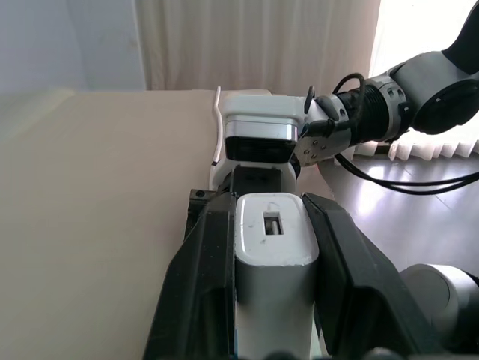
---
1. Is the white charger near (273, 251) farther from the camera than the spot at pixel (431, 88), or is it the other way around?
The spot at pixel (431, 88)
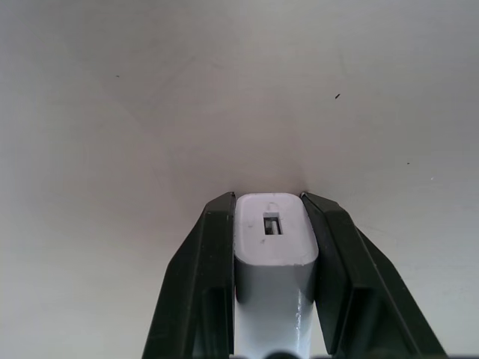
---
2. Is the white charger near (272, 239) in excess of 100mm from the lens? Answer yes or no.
No
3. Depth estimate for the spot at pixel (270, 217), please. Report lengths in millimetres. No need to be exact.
90mm
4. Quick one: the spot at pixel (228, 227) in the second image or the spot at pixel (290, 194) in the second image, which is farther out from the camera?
The spot at pixel (290, 194) in the second image
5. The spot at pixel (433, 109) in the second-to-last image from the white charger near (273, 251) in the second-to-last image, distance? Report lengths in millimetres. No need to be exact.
279mm
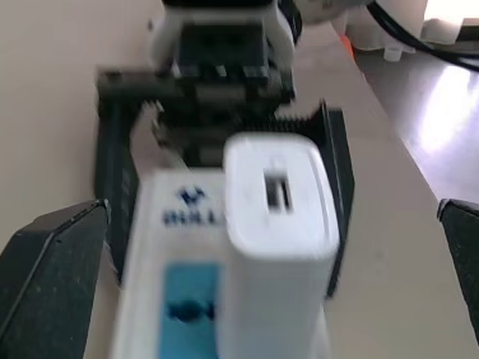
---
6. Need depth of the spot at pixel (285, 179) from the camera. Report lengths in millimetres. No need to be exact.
130mm
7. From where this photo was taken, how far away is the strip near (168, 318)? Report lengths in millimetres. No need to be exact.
154mm
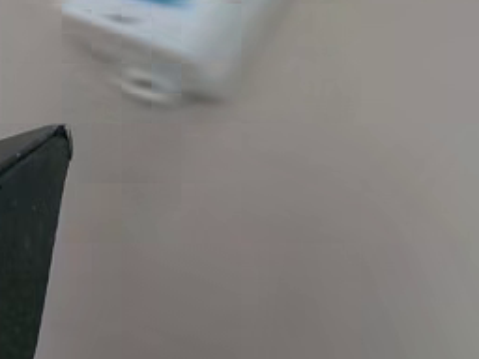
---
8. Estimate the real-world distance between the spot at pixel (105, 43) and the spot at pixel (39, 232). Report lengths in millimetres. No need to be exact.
158mm
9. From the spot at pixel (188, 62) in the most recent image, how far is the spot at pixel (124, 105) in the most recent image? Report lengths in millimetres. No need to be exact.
47mm
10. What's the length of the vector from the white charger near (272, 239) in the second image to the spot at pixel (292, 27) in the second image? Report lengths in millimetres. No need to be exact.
58mm
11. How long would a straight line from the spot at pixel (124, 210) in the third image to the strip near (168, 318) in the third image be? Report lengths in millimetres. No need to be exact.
55mm
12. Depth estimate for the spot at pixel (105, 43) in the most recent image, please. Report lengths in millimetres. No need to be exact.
239mm
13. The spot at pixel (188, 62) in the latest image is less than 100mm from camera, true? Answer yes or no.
No
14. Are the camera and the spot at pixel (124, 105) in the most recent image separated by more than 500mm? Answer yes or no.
No
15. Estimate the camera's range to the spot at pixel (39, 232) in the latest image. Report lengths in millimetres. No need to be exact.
91mm
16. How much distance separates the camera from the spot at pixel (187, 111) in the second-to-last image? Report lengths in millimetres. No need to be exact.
210mm
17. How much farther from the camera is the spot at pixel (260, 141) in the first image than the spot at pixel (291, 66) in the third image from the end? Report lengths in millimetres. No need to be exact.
85mm
